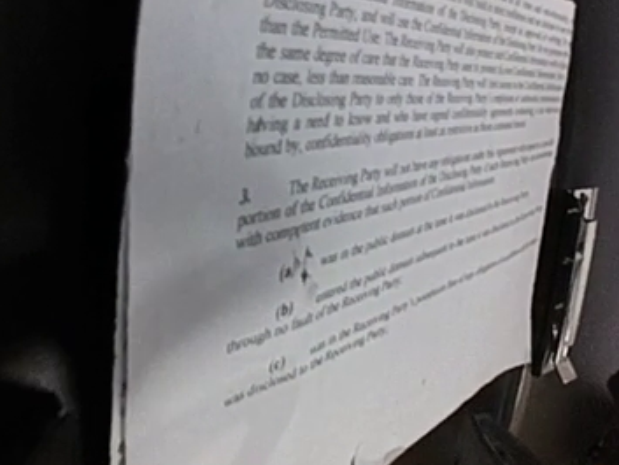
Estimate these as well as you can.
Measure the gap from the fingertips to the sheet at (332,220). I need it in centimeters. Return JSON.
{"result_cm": 5.4}

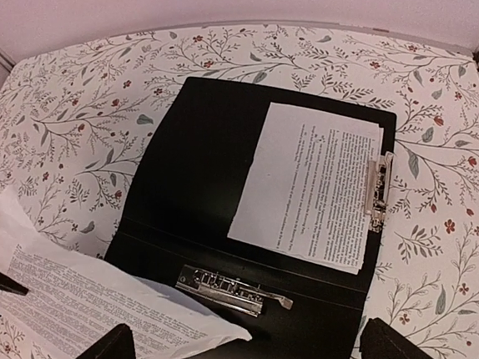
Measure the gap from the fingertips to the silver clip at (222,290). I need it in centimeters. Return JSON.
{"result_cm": 21.1}

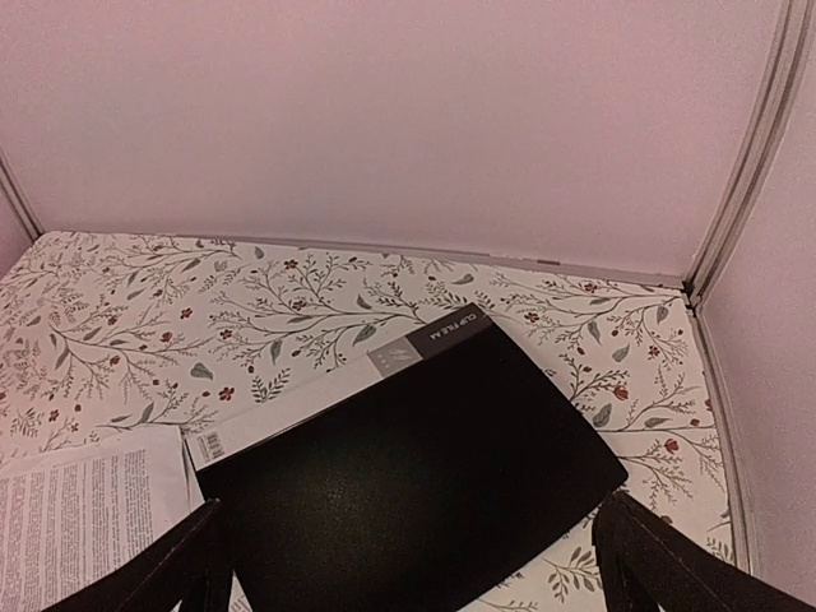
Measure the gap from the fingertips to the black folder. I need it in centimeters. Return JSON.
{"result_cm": 24.5}

